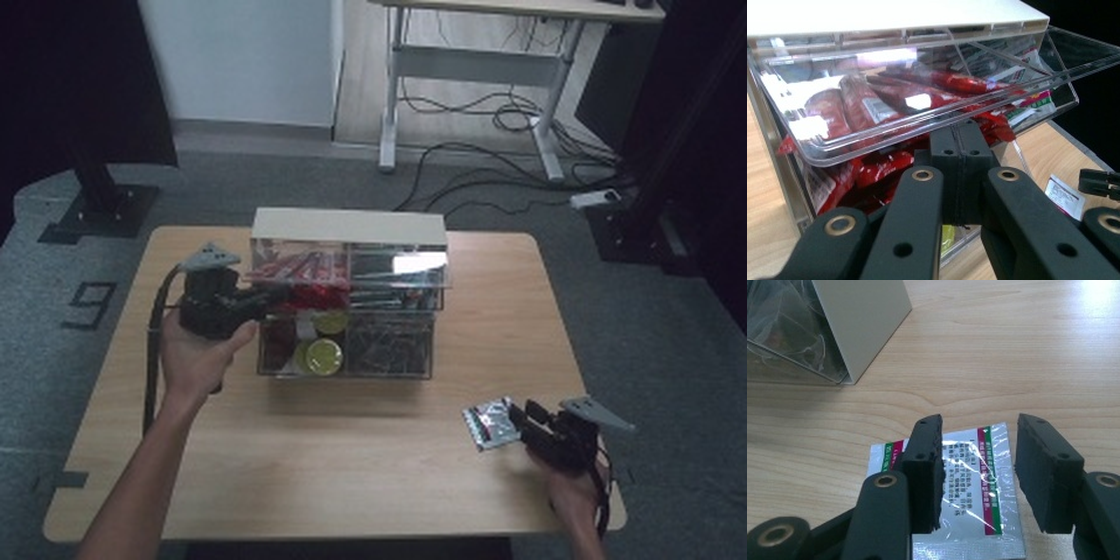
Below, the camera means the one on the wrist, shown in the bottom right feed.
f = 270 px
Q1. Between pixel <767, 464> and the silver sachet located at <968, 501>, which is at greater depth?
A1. Pixel <767, 464>

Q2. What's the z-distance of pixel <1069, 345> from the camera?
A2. 0.191 m

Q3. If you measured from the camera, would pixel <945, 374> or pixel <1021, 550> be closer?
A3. Pixel <1021, 550>

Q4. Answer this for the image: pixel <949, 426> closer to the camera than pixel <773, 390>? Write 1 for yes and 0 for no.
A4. 1

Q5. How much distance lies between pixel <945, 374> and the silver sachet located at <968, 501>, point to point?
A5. 0.108 m

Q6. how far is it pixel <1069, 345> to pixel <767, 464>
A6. 0.234 m

